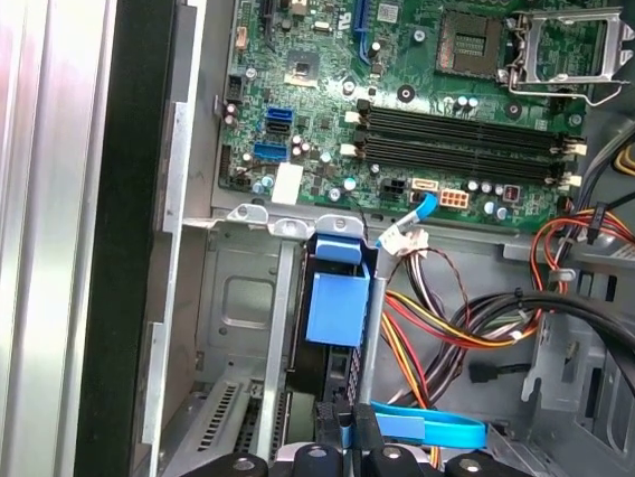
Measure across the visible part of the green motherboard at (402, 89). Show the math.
Physical size ≈ 24.6 cm
Opposite edges: (229, 71), (584, 109)
Apparent size = √((584 − 229)² + (109 − 71)²) = 357 px
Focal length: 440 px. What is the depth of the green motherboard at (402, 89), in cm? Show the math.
Distance from the camera = focal length × physical size / apparent size = 440 × 24.6 / 357 = 30.3 cm
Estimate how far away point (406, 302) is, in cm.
26.1
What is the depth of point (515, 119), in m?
0.303
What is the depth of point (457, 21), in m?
0.297
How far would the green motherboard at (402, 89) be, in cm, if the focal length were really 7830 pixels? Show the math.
Distance from the camera = focal length × physical size / apparent size = 7830 × 24.6 / 357 = 539.5 cm
